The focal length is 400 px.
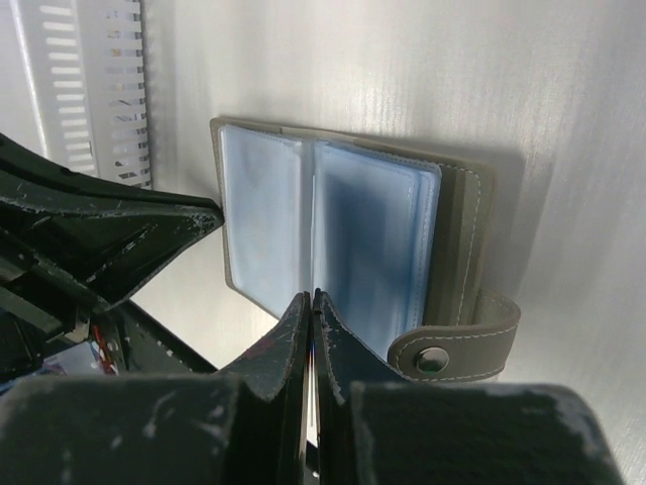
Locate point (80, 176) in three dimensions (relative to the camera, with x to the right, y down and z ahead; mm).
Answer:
(-127, -36, 205)

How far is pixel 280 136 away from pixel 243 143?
0.026m

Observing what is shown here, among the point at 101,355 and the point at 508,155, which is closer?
the point at 508,155

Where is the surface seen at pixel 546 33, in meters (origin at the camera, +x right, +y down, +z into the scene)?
(0.061, -0.057, 0.106)

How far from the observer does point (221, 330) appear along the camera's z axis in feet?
0.942

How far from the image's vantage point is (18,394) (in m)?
0.034

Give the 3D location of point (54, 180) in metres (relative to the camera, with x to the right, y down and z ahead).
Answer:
(-0.130, -0.032, 0.189)

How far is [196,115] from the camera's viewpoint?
0.747ft

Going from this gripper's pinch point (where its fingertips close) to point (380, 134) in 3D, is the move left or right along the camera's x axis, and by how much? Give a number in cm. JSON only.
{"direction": "right", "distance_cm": 2.5}

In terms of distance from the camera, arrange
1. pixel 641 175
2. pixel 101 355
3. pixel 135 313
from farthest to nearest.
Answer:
pixel 101 355 → pixel 135 313 → pixel 641 175

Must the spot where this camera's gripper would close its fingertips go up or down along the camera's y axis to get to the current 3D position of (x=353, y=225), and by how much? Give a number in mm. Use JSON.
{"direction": "up", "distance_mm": 28}

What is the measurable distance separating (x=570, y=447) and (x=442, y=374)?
0.085 metres

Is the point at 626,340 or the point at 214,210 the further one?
the point at 214,210

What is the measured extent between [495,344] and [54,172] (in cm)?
21.2

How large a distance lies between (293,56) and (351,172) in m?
0.062

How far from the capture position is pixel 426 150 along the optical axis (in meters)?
0.139

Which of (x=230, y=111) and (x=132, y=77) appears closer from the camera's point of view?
(x=230, y=111)

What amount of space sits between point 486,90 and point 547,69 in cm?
1.7

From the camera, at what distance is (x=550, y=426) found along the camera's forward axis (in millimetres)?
32

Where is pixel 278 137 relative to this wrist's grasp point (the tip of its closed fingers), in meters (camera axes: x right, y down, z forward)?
(-0.016, -0.067, 0.022)

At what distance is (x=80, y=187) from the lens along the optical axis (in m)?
0.196

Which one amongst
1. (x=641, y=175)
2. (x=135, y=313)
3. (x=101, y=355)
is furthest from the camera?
(x=101, y=355)

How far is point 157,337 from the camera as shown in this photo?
1.246 ft

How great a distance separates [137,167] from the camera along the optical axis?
266 millimetres

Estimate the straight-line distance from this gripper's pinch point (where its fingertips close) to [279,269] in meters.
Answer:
0.053

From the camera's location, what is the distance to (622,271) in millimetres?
110
